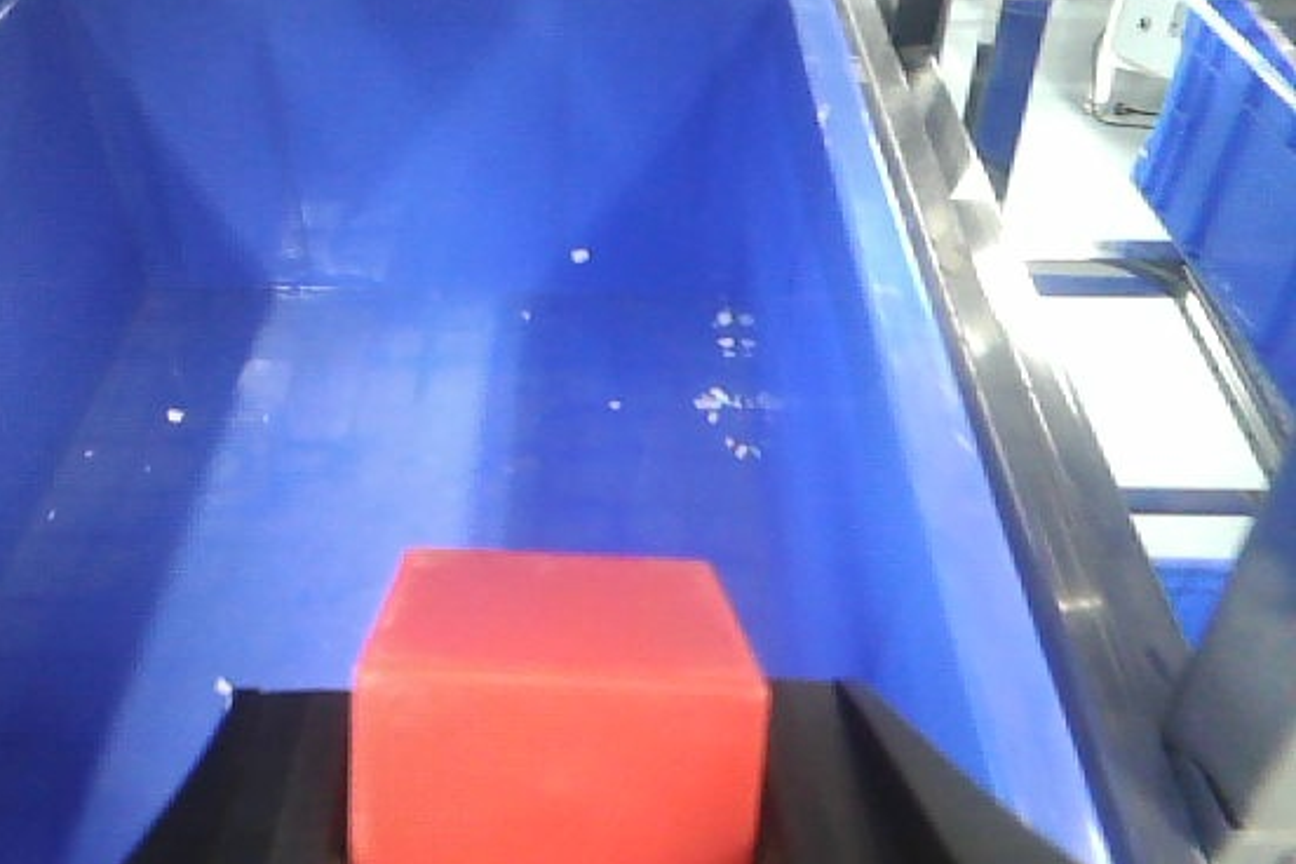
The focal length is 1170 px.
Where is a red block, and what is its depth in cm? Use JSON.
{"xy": [557, 783], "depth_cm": 9.7}
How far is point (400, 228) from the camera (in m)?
0.588
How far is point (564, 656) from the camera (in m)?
0.098
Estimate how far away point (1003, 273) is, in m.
0.590
